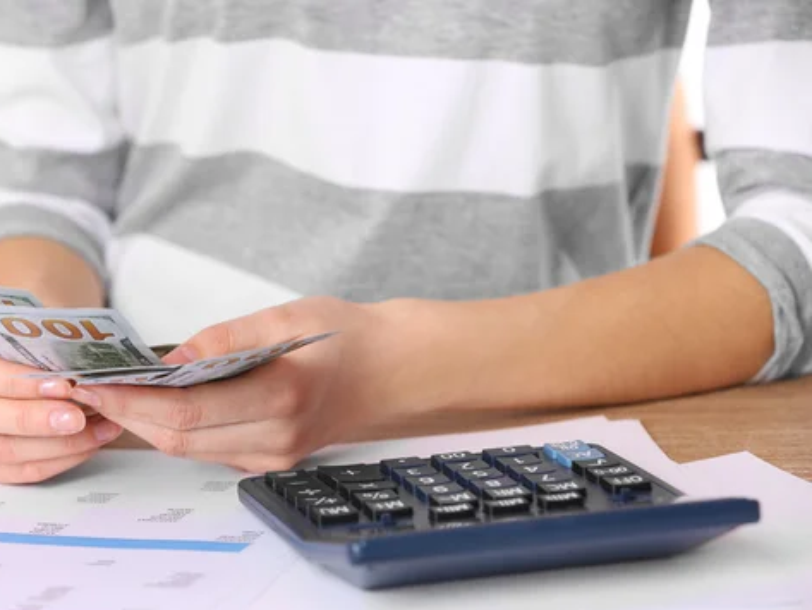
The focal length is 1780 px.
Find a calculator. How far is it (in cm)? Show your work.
Location: (486, 512)
Endpoints: (254, 512), (754, 512)
Size in pixels = 754 - 254 = 500 px
Actual size ≈ 18.4 cm
Depth = focal length × actual size / size in pixels = 1780 × 18.4 / 500 = 65.5 cm
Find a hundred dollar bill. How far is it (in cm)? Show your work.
Location: (187, 370)
Endpoints: (30, 377), (335, 332)
Size in pixels = √((335 - 30)² + (377 - 332)²) = 308 px
Actual size ≈ 12.9 cm
Depth = focal length × actual size / size in pixels = 1780 × 12.9 / 308 = 74.6 cm
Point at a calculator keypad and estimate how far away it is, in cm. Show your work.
Location: (464, 487)
Endpoints: (282, 497), (670, 494)
Size in pixels = √((670 - 282)² + (497 - 494)²) = 388 px
Actual size ≈ 14.8 cm
Depth = focal length × actual size / size in pixels = 1780 × 14.8 / 388 = 67.9 cm
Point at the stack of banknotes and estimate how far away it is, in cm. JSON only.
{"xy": [74, 339], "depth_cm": 74.2}
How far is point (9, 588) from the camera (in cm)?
67.1
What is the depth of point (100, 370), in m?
0.734
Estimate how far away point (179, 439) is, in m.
0.793
